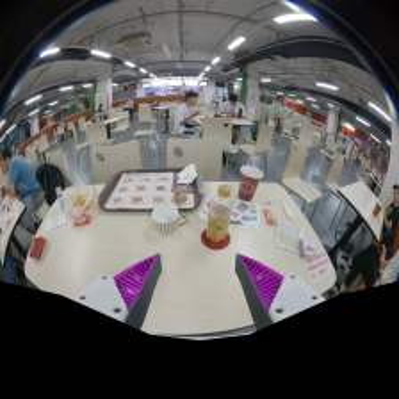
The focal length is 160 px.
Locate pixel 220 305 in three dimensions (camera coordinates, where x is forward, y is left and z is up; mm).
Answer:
(298, -46, -250)

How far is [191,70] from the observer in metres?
5.42

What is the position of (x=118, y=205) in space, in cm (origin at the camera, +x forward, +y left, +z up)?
(54.0, 31.5, -2.7)

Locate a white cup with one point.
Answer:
[166, 220]

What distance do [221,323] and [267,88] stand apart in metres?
8.34

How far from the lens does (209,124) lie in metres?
1.65

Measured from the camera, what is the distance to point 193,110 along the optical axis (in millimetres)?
2219

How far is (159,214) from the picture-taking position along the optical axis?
0.47m

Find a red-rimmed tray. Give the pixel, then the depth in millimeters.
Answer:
(146, 191), 614 millimeters

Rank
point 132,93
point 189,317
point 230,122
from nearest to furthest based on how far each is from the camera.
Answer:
point 189,317 → point 230,122 → point 132,93

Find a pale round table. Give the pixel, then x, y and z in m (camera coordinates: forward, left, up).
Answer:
(187, 294), at (0.319, 0.030, -0.229)

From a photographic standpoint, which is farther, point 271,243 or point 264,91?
point 264,91

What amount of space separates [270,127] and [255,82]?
17.604 ft

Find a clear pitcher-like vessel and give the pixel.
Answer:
(218, 220)

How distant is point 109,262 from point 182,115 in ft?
7.81

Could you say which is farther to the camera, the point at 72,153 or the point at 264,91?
the point at 264,91

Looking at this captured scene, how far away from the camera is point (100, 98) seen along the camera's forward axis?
4473 mm

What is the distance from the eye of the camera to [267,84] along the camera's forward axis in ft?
17.66

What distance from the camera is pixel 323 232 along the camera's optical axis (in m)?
1.49

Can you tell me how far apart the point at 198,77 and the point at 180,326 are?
8.10m

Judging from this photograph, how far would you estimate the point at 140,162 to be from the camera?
34.39 inches

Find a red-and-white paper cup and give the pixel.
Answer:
(249, 182)
